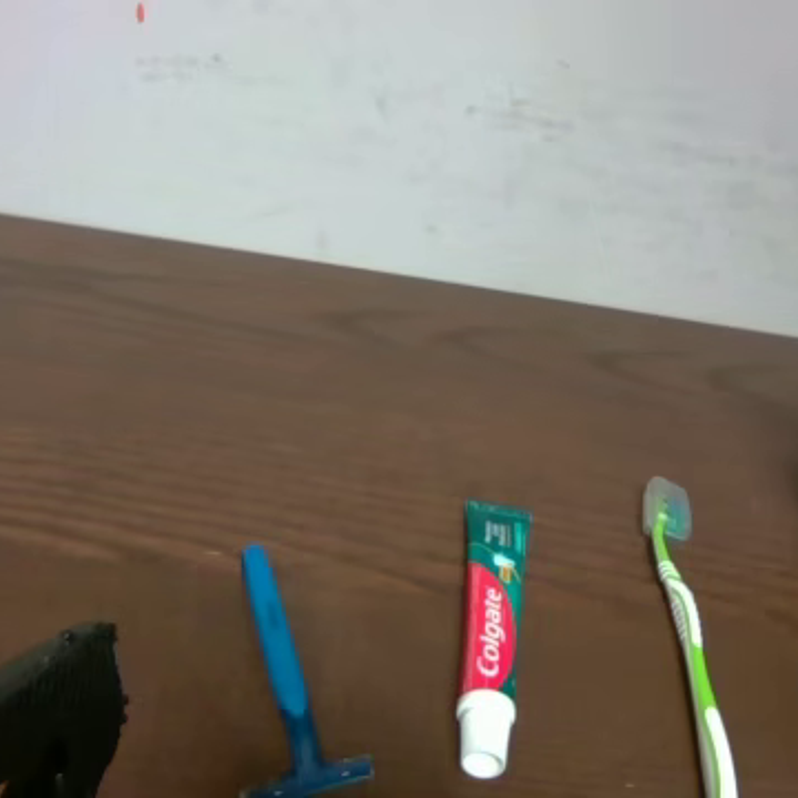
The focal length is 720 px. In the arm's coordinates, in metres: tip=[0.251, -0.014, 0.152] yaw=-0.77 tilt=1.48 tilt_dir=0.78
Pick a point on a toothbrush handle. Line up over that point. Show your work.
Toothbrush handle: pixel (708, 756)
Where the gripper would land: below the picture
Offset right in the picture ≈ 0.131 m
Offset up in the picture ≈ 0.096 m
Picture right, in the arm's axes = (cos(yaw), sin(yaw)) = (cos(-0.77), sin(-0.77)) = (0.718, -0.696)
Picture up, in the arm's axes = (-sin(yaw), cos(yaw)) = (0.696, 0.718)
Move = offset right * picture right + offset up * picture up = 0.131 * (0.718, -0.696) + 0.096 * (0.696, 0.718) = (0.161, -0.022) m
Goal = tip + move = (0.251, -0.014) + (0.161, -0.022) = (0.412, -0.036) m
Distance to move = sqrt(0.161^2 + (-0.022)^2) = 0.162 m
Lined up before the move (within 0.02 m)? 0.162 >= 0.02, so no
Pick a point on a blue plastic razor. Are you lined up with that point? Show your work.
Blue plastic razor: pixel (309, 765)
Where the gripper would land: below the picture
Offset right in the picture ≈ -0.016 m
Offset up in the picture ≈ 0.078 m
Picture right, in the arm's axes = (cos(yaw), sin(yaw)) = (cos(-0.77), sin(-0.77)) = (0.718, -0.696)
Picture up, in the arm's axes = (-sin(yaw), cos(yaw)) = (0.696, 0.718)
Move = offset right * picture right + offset up * picture up = -0.016 * (0.718, -0.696) + 0.078 * (0.696, 0.718) = (0.043, 0.067) m
Goal = tip + move = (0.251, -0.014) + (0.043, 0.067) = (0.294, 0.053) m
Distance to move = sqrt(0.043^2 + 0.067^2) = 0.080 m
Lined up (within 0.02 m)? 0.080 >= 0.02, so no
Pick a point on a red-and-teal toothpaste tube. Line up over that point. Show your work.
Red-and-teal toothpaste tube: pixel (497, 524)
Where the gripper would land: below the picture
Offset right in the picture ≈ 0.054 m
Offset up in the picture ≈ 0.206 m
Picture right, in the arm's axes = (cos(yaw), sin(yaw)) = (cos(-0.77), sin(-0.77)) = (0.718, -0.696)
Picture up, in the arm's axes = (-sin(yaw), cos(yaw)) = (0.696, 0.718)
Move = offset right * picture right + offset up * picture up = 0.054 * (0.718, -0.696) + 0.206 * (0.696, 0.718) = (0.182, 0.110) m
Goal = tip + move = (0.251, -0.014) + (0.182, 0.110) = (0.433, 0.096) m
Distance to move = sqrt(0.182^2 + 0.110^2) = 0.213 m
Lined up before the move (within 0.02 m)? 0.213 >= 0.02, so no
